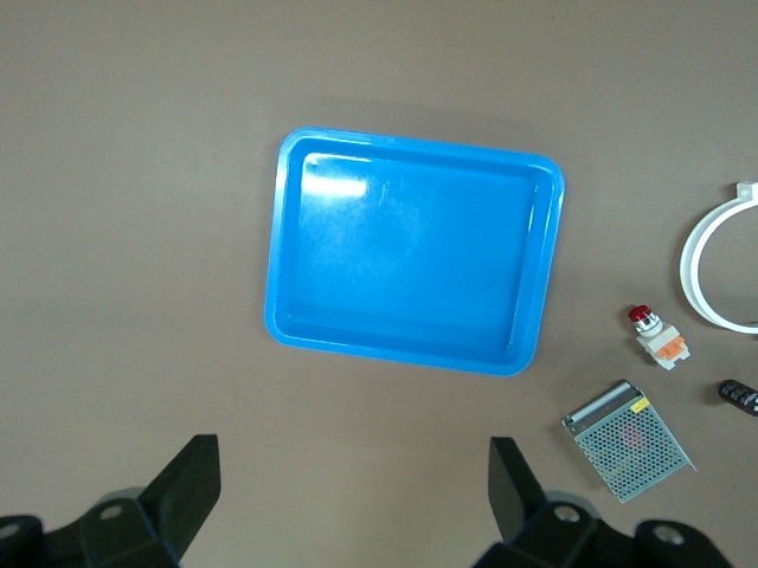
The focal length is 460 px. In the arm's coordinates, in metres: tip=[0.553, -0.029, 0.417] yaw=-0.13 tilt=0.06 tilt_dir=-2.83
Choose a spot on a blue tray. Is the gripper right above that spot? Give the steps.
Blue tray: at (411, 245)
Going straight down, the gripper lands at: (392, 300)
Offset right in the image ≈ 0.025 m
Offset up in the image ≈ 0.069 m
Image right, in the arm's axes = (cos(yaw), sin(yaw)) = (cos(-0.13), sin(-0.13)) = (0.992, -0.130)
Image up, in the arm's axes = (-sin(yaw), cos(yaw)) = (0.130, 0.992)
Move = offset right · image right + offset up · image up = 0.025 · (0.992, -0.130) + 0.069 · (0.130, 0.992) = (0.034, 0.065) m
Target = tip + move = (0.553, -0.029) + (0.034, 0.065) = (0.587, 0.036) m
Distance to move = √(0.034² + 0.065²) = 0.073 m
Lined up (within 0.02 m)? 0.073 ≥ 0.02, so no
